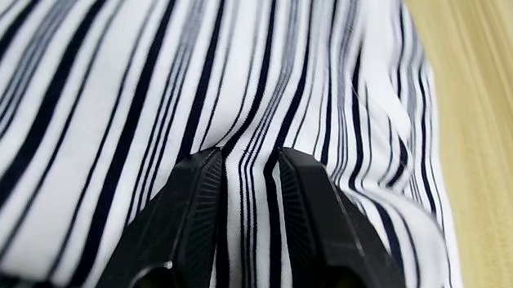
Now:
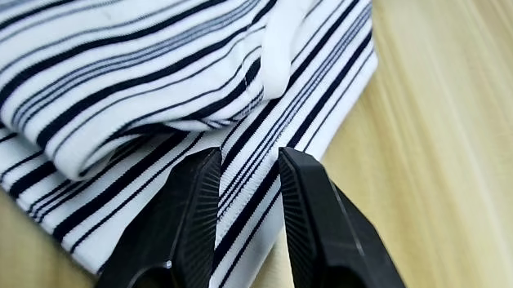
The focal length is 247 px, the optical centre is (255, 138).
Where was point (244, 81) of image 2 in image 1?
moved
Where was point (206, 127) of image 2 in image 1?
moved
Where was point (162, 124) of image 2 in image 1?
moved
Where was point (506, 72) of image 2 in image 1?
out of view
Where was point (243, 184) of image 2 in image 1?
moved
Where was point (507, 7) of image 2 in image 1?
out of view
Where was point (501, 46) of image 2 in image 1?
out of view
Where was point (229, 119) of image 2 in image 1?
moved
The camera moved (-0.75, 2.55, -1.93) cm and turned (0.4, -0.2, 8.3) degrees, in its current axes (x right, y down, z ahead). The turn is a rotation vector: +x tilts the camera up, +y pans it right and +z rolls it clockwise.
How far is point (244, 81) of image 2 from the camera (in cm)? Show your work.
Same point in image 1: it moved, so can't triangulate
Estimated depth ≈ 10.5 cm
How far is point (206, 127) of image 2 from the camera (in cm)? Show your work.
Same point in image 1: it moved, so can't triangulate
Estimated depth ≈ 9.5 cm
